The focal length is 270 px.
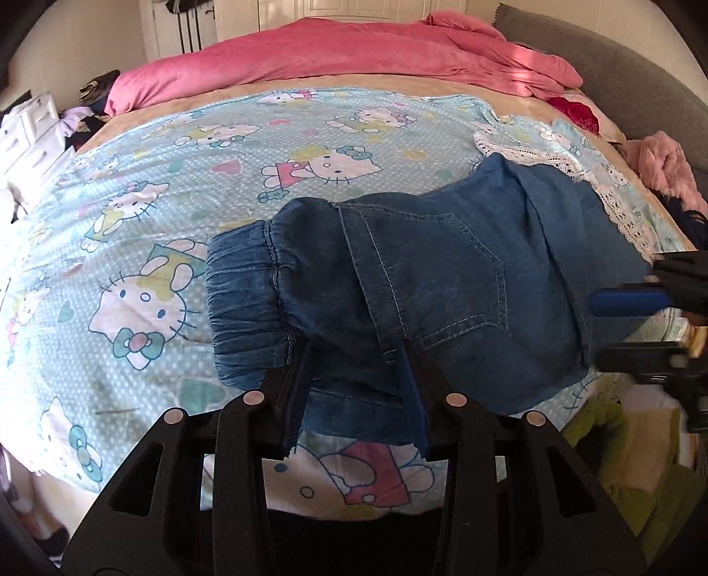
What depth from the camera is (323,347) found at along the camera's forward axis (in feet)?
0.375

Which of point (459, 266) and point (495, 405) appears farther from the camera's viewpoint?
point (459, 266)

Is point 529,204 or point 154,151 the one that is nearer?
point 529,204

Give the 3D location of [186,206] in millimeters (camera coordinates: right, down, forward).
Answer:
(-164, -75, 225)

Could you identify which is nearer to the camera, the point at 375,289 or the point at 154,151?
the point at 375,289

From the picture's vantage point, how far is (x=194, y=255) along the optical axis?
0.598 ft

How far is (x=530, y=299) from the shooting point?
15.4 cm

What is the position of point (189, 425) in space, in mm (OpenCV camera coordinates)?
(-50, 44, 64)

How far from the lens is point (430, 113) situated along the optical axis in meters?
0.375

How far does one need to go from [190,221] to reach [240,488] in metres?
0.231

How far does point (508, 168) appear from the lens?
9.29 inches

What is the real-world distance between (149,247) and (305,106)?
341 mm

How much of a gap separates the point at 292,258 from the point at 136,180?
31.0 cm

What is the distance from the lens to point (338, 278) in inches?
5.09

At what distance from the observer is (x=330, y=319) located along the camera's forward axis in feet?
0.385

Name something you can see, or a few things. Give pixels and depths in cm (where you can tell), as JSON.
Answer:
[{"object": "Hello Kitty bedsheet", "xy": [199, 186], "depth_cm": 24.3}, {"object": "pink duvet", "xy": [354, 53], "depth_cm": 53.5}, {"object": "grey headboard", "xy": [620, 75]}, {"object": "blue denim pants", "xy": [421, 284], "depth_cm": 13.5}]

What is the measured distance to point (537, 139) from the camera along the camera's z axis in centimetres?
40.0

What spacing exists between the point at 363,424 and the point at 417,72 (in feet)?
2.817
